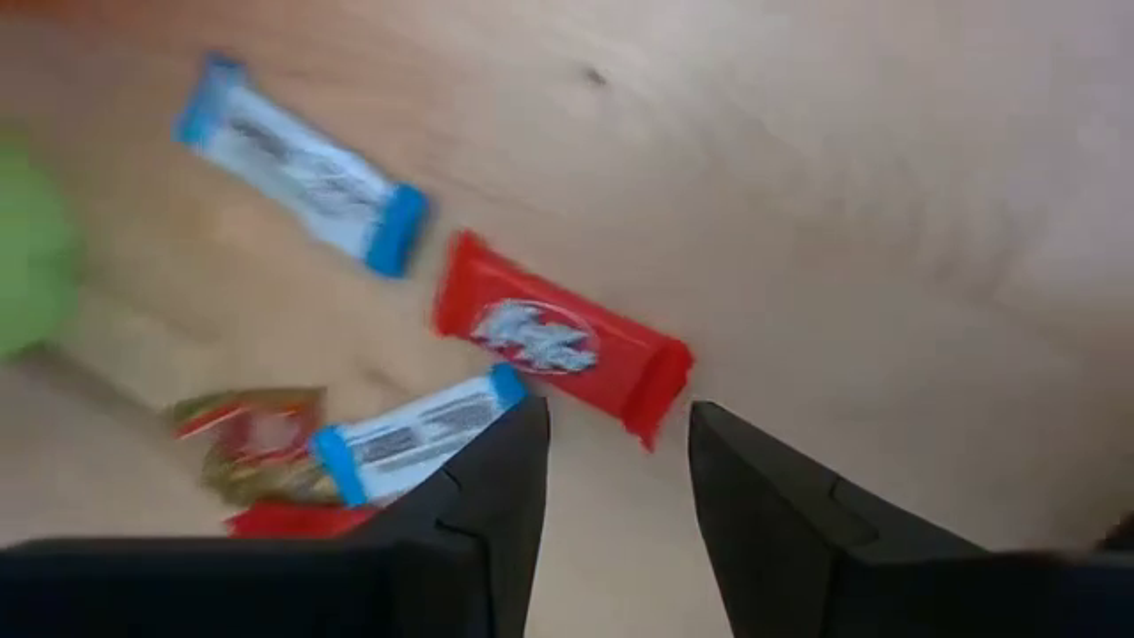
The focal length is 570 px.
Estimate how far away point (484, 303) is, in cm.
19.0
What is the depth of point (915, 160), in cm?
15.1
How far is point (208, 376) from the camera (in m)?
0.241
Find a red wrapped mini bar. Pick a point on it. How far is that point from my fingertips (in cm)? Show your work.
Where the fingertips would meet: at (623, 421), depth ~ 10.9 cm
Red wrapped mini bar: at (559, 337), depth ~ 18.5 cm
Forward = object depth - fingertip depth = 18.5 - 10.9 = 7.6 cm
Right of the fingertips ~ -1.3 cm
Down from the fingertips ~ -1.4 cm
Straight-line distance = sqrt(forward**2 + right**2 + down**2) = sqrt(7.6**2 + (-1.3)**2 + (-1.4)**2) = 7.8 cm
